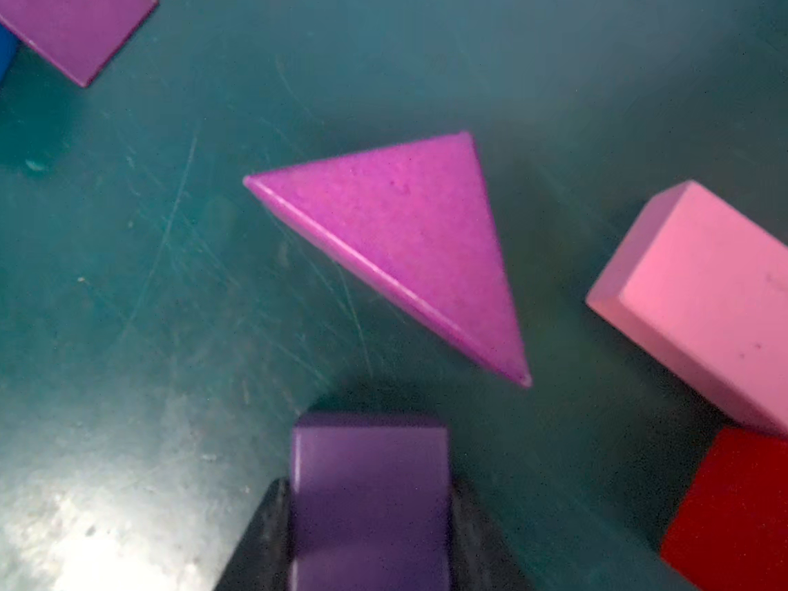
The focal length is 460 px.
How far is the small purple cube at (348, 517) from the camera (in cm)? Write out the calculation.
Real span ≈ 2.8 cm
Edges: (293, 517), (448, 519)
Span in the image = sqrt((448 - 293)^2 + (519 - 517)^2) = 155 px
Depth = focal length * real span / span in the image = 460 * 2.8 / 155 = 8.3 cm
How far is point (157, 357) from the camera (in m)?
0.105
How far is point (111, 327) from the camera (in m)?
0.106
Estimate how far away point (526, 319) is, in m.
0.104
